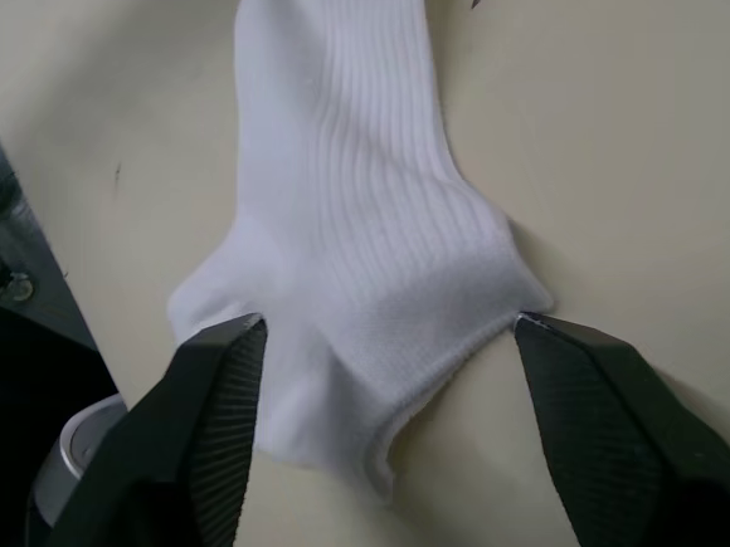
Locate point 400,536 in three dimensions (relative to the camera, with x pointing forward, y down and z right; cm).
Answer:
(10.7, 5.8, 0.8)

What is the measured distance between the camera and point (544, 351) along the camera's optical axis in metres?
0.09

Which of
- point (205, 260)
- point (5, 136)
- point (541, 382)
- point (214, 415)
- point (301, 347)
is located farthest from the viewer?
point (5, 136)

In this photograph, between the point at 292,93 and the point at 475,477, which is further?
the point at 292,93

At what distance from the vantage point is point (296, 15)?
166mm

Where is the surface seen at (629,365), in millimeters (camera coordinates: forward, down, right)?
(74, 14, 40)

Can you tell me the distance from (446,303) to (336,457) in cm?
4.4

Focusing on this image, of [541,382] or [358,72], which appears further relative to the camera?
[358,72]

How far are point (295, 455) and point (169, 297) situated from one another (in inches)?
3.31

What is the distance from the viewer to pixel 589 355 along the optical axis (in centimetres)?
7.6

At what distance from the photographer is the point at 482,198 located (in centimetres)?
11.5

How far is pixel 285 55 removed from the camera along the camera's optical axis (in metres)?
0.16

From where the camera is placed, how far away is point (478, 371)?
108mm

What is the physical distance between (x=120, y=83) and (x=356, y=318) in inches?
8.55

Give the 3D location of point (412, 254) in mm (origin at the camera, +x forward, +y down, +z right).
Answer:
(114, -4, 11)

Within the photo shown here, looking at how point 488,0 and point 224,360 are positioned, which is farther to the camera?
point 488,0

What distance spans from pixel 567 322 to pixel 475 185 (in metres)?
0.04

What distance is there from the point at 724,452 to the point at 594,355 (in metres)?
0.02

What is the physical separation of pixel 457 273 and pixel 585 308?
0.090 ft

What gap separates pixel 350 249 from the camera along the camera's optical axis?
12.6cm

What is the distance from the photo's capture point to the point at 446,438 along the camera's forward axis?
10.8 cm

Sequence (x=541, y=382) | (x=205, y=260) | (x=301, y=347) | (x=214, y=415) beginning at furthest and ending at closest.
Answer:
(x=205, y=260) → (x=301, y=347) → (x=541, y=382) → (x=214, y=415)

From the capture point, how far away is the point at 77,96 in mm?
273
